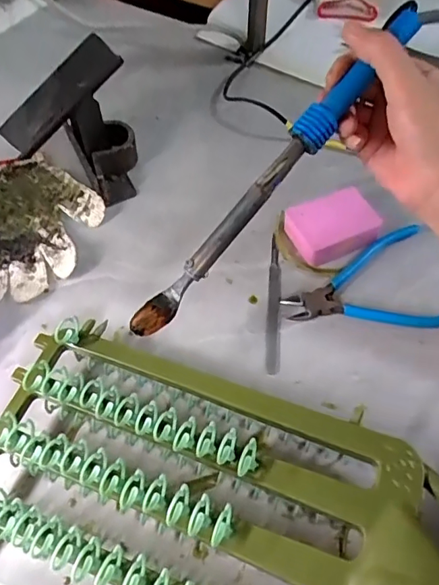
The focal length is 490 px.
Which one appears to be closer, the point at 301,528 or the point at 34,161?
the point at 301,528

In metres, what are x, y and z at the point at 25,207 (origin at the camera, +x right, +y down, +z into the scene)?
(-0.203, -0.088, 0.515)

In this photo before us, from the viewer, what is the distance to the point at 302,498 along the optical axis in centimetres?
30.4

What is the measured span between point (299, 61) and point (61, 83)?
49.0 centimetres

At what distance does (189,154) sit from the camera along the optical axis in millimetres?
552

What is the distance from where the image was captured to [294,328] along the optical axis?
41.5 cm

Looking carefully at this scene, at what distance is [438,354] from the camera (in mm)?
397

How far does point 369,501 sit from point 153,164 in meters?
0.398

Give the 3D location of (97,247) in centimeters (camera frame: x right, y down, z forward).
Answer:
(-12.0, -4.4, 48.5)

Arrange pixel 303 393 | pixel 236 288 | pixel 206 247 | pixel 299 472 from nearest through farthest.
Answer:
pixel 299 472 < pixel 206 247 < pixel 303 393 < pixel 236 288

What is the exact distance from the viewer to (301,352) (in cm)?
40.6

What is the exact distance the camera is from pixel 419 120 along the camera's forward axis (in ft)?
1.044

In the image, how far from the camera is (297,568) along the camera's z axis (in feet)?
0.933

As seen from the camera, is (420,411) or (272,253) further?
(272,253)

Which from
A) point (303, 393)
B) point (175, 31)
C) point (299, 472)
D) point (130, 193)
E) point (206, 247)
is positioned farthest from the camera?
point (175, 31)

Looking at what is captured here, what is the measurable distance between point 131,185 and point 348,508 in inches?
15.11

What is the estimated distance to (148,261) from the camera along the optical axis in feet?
1.552

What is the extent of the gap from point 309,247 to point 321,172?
10.5 cm

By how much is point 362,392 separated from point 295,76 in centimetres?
43.9

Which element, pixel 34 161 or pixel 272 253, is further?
pixel 34 161

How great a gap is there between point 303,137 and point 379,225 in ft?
0.463

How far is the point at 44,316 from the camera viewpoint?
1.452 feet

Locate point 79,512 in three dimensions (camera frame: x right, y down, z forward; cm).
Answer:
(-9.8, 15.4, 34.8)
